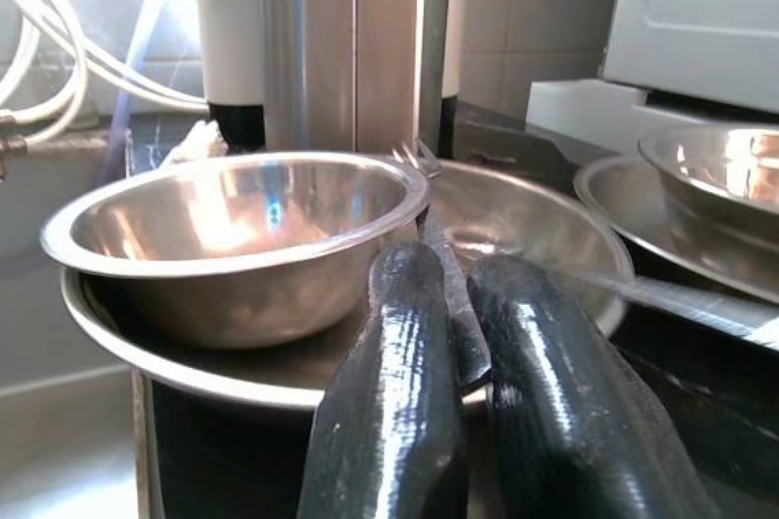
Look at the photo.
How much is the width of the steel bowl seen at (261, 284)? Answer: 3.5 inches
